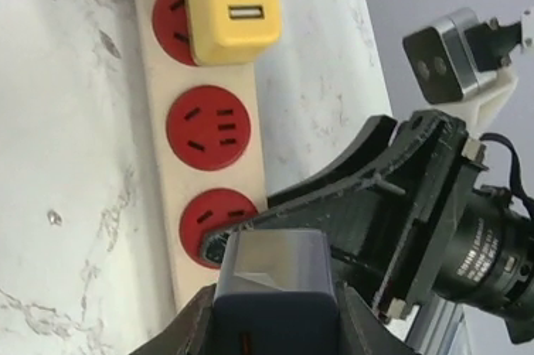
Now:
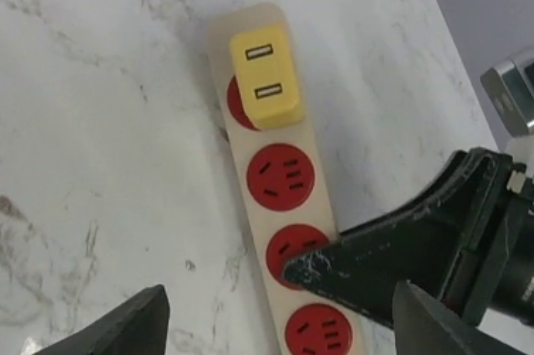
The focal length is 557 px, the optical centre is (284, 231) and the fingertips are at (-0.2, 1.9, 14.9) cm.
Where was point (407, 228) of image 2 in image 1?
[352, 197]
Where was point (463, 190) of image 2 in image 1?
[417, 155]
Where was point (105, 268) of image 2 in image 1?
out of view
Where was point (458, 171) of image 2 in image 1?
[406, 135]
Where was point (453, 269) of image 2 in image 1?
[404, 242]
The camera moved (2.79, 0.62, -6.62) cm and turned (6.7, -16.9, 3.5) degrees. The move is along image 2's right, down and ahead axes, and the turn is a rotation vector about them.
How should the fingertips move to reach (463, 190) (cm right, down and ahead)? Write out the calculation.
In image 1: (417, 155)
Lens distortion: small
With the camera's turn undone = (417, 155) rotated by (-6.7, 16.9, -3.5) degrees = (604, 201)
Parallax in x = 604 - 463 = 141 px
Pixels from centre = 604 - 284 = 320 px
Depth = (focal length × move right - pixels from centre × move ahead) / parallax = (557 × 2.79 - 320 × (-6.62)) / 141 = (1554.03 - (-2118.4)) / 141 = 3672.43 / 141 = 26.0 cm
Right of the camera = (x - centre x) × depth / focal length = (463 - 284) × 26.0 / 557 = 8.4 cm
Down from the camera = (y - centre y) × depth / focal length = (190 - 231) × 26.0 / 557 = -1.9 cm
Offset = (right, down, depth) - fingertips = (8.4, -1.9, 26.0) - (-0.2, 1.9, 14.9) = (8.6, -3.8, 11.1) cm
Between the fingers? no
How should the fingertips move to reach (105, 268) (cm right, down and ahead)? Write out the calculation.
In image 1: out of view, so can't triangulate
Estimated depth ≈ 27.1 cm
Right of the camera = (x - centre x) × depth / focal length = (105 - 284) × 27.1 / 557 = -8.7 cm
Down from the camera = (y - centre y) × depth / focal length = (268 - 231) × 27.1 / 557 = 1.8 cm
Offset = (right, down, depth) - fingertips = (-8.7, 1.8, 27.1) - (-0.2, 1.9, 14.9) = (-8.5, -0.1, 12.2) cm
Between the fingers? no
